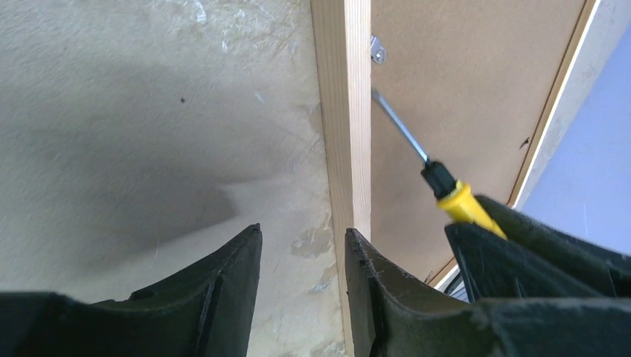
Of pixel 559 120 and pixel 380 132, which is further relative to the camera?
pixel 559 120

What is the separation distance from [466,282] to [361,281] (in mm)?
100

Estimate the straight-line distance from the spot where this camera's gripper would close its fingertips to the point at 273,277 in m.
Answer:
0.064

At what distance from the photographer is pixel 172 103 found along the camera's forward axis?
0.112m

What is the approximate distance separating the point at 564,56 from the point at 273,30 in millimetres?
357

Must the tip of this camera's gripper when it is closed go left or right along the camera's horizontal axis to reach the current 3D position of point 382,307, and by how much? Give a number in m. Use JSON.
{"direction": "right", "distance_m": 0.021}

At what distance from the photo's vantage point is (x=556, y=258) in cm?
15.5

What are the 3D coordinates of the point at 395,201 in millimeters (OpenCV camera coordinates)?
(57, 16, 242)

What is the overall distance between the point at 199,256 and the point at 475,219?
0.136 meters

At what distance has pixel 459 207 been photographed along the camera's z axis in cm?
15.7

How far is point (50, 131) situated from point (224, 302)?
0.237ft

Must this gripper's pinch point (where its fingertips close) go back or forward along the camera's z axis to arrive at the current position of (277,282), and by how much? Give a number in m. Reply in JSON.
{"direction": "forward", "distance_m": 0.054}

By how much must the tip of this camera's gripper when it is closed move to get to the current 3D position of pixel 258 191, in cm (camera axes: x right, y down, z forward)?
(-2.2, -1.9, 0.9)

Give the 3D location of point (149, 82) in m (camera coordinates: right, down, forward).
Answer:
(-0.056, -0.033, 0.105)

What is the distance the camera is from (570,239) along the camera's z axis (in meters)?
0.157

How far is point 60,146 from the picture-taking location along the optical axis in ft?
0.317

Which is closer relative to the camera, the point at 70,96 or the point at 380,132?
the point at 70,96

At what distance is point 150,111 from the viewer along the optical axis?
0.109 m

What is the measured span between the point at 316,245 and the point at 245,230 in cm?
8.5

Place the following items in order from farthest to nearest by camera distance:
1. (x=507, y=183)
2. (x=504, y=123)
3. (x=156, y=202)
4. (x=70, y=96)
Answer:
(x=507, y=183) → (x=504, y=123) → (x=156, y=202) → (x=70, y=96)

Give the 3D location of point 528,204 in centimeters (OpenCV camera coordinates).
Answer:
(45.2, 4.9, 68.8)

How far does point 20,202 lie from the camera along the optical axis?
0.316 ft

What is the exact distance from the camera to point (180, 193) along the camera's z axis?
0.130m

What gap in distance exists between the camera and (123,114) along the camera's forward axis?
104 mm

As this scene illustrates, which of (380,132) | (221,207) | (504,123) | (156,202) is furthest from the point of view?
(504,123)

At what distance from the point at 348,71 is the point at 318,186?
7.2 centimetres

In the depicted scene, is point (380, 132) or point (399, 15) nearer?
point (399, 15)
